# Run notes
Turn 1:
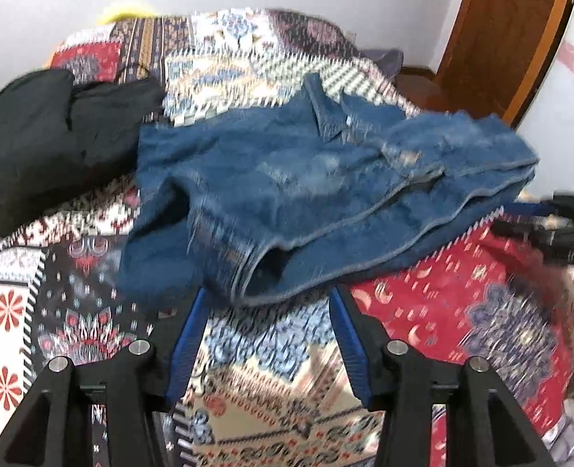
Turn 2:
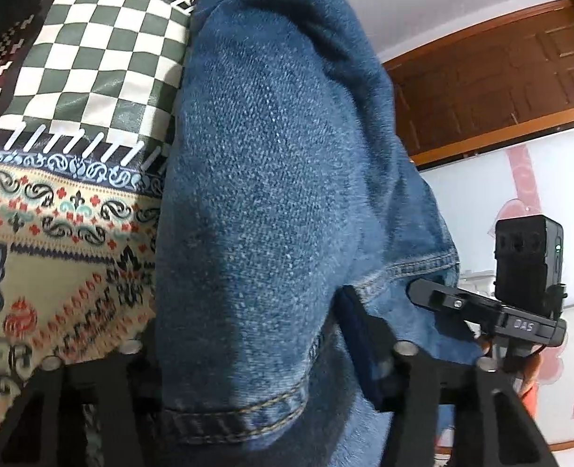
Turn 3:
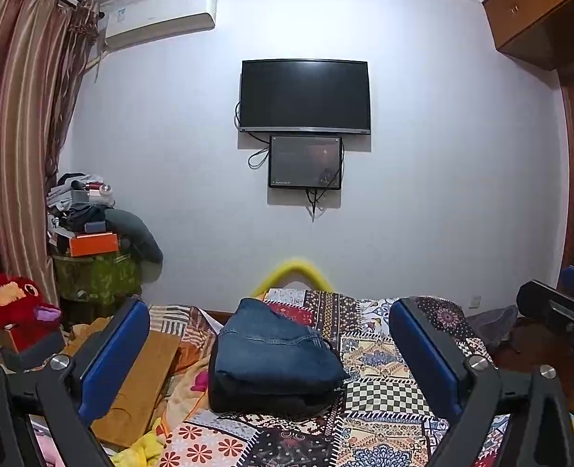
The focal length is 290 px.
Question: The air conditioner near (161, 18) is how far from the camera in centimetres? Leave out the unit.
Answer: 131.6

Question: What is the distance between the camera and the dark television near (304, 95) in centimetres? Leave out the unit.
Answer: 142.6

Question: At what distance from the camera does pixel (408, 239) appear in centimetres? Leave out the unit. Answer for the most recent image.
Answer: 158.4

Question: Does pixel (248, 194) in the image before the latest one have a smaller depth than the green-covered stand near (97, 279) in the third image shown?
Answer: yes

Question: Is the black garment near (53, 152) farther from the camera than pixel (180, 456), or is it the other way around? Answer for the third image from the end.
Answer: black garment near (53, 152)

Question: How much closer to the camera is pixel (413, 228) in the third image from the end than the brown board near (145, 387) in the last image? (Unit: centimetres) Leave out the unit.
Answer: 36.9

